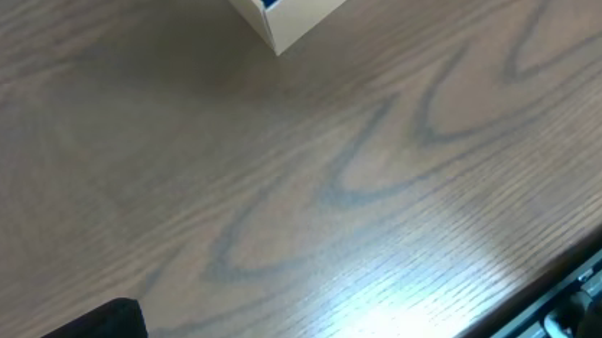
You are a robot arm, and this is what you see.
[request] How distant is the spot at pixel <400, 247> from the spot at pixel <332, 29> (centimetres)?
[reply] Somewhere around 19.8 cm.
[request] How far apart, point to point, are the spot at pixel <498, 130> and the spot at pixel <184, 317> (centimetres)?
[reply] Close to 30.9 cm.
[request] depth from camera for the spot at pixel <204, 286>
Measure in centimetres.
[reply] It's about 39.9 cm away.
